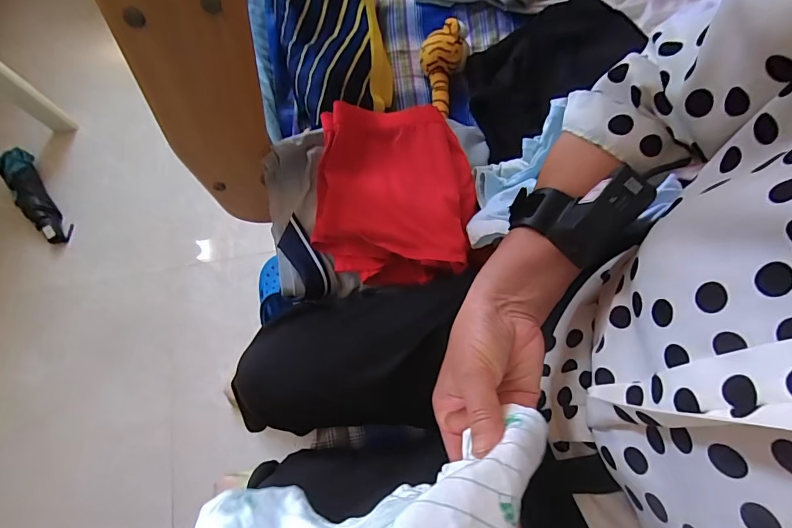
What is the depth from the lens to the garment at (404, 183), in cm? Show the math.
Opposite edges: (394, 111), (394, 285)
Physical size across the view ≈ 20.3 cm
Size in the image = 285 − 111 = 174 px
Focal length ≈ 420 px
Distance = focal length × physical size ÷ size in the image = 420 × 20.3 ÷ 174 = 49.0 cm
